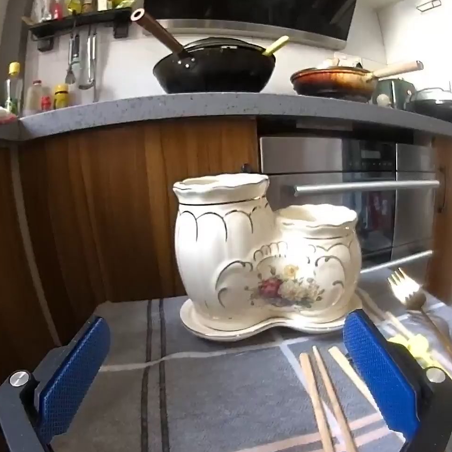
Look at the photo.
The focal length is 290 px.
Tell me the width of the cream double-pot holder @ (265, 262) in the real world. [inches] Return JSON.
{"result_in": 6.4}
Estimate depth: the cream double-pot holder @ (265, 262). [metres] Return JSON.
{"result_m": 0.235}
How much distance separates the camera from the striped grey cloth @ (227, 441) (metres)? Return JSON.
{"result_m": 0.156}
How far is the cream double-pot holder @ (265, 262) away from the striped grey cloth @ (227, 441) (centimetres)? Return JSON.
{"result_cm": 14.2}
